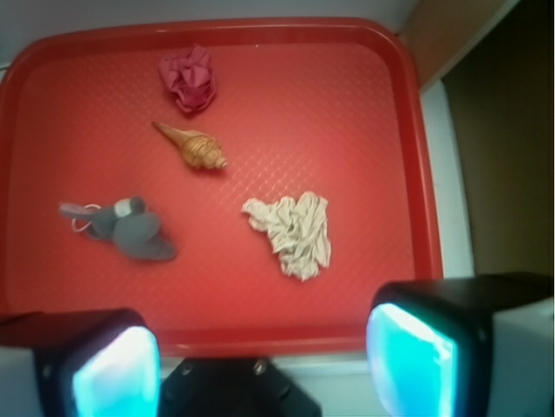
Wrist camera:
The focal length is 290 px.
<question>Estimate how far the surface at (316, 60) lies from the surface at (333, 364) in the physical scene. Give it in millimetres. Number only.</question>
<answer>271</answer>
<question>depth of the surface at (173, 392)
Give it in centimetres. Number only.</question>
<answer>19.8</answer>
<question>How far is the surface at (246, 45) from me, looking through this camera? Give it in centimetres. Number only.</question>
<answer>26.4</answer>
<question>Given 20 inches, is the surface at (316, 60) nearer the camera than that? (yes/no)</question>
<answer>yes</answer>
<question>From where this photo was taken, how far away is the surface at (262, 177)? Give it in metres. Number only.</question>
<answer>0.245</answer>
